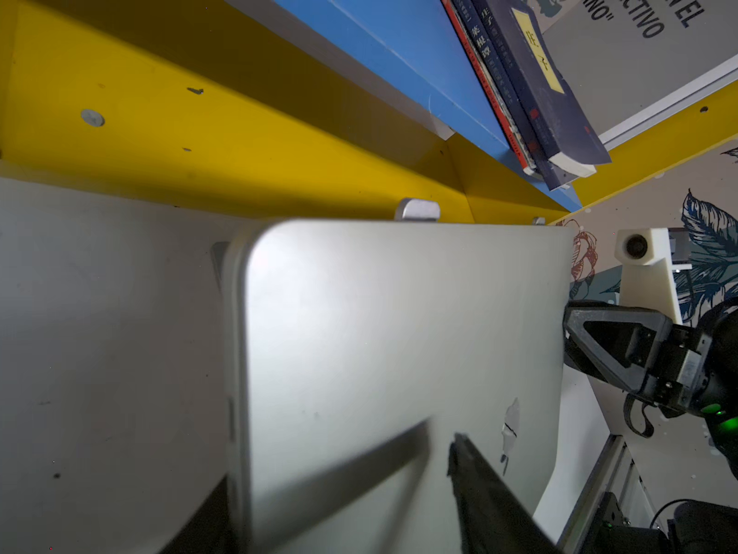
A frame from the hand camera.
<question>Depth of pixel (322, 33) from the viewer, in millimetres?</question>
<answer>113 millimetres</answer>
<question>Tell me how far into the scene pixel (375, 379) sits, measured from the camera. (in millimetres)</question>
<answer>79 millimetres</answer>
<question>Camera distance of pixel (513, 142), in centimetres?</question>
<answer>22 centimetres</answer>
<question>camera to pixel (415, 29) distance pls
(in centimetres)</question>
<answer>17 centimetres</answer>
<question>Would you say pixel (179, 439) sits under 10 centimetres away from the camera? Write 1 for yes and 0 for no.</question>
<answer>0</answer>
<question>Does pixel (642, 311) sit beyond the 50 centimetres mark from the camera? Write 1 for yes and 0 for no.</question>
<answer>0</answer>
